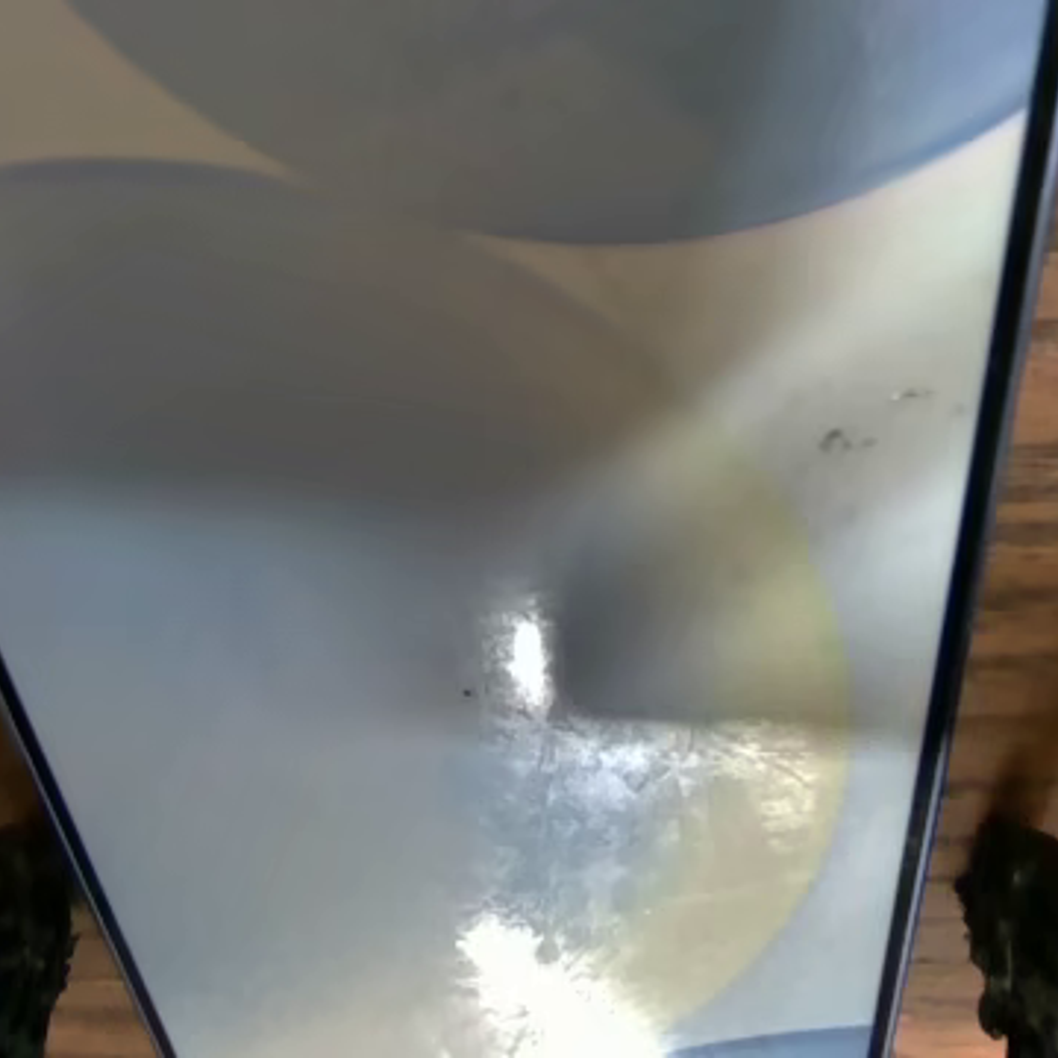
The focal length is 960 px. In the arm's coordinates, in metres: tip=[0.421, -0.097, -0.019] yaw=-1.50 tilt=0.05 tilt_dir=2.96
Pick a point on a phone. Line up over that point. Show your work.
Phone: at (430, 336)
Going straight down, the gripper lands at: (519, 868)
Error right in the image ≈ -0.006 m
Error up in the image ≈ 0.058 m
Image right, in the arm's axes = (cos(yaw), sin(yaw)) = (cos(-1.50), sin(-1.50)) = (0.071, -0.997)
Image up, in the arm's axes = (-sin(yaw), cos(yaw)) = (0.997, 0.071)
Move = error right × image right + error up × image up = -0.006 × (0.071, -0.997) + 0.058 × (0.997, 0.071) = (0.057, 0.010) m
New position = tip + move = (0.421, -0.097) + (0.057, 0.010) = (0.478, -0.087) m
Distance to move = √(0.057² + 0.010²) = 0.058 m
Lined up already (within 0.02 m)? 0.058 ≥ 0.02, so no
